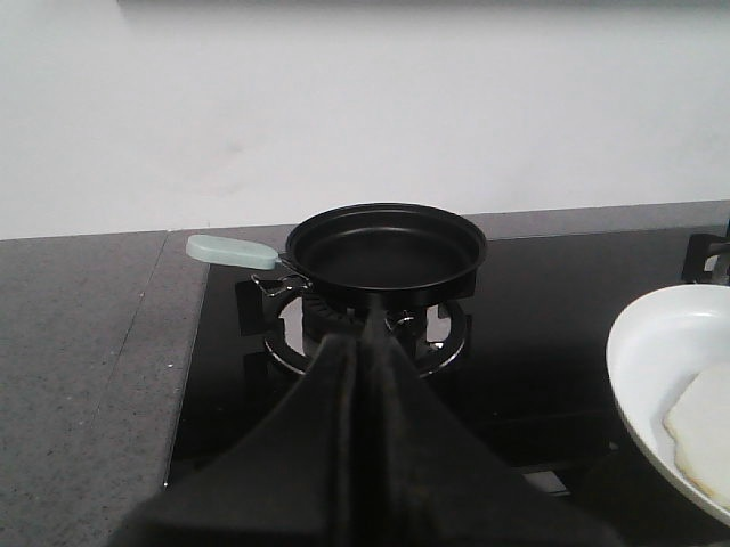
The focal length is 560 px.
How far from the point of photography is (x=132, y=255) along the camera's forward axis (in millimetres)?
647

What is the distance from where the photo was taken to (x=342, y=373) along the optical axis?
0.100 m

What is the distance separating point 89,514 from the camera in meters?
0.326

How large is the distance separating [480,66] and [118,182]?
0.463 meters

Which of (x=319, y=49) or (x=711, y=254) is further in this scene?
(x=319, y=49)

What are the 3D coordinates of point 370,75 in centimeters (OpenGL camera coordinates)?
(0.5, 20.7, -67.3)

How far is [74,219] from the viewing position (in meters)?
0.688

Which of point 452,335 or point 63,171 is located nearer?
point 452,335

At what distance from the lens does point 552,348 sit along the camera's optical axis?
0.479 metres

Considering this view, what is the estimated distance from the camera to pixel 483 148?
0.742m

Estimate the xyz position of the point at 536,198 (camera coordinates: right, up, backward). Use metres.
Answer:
(0.240, 0.070, -0.790)

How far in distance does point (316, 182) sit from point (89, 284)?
0.289 m

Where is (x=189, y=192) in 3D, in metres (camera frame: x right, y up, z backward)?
(-0.220, 0.070, -0.699)

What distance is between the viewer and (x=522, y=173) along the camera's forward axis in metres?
0.769

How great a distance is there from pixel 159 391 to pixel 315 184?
365mm

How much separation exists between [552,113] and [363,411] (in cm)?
70.9

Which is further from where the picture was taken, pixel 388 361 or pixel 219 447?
pixel 219 447

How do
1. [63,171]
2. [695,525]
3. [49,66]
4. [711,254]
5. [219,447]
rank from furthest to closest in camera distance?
[63,171], [49,66], [711,254], [219,447], [695,525]

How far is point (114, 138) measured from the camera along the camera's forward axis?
0.654 meters

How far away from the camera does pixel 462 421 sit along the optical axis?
0.394 m

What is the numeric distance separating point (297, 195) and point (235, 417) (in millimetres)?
379

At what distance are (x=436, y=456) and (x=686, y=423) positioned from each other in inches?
12.38

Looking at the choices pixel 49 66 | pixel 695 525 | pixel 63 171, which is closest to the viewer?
pixel 695 525
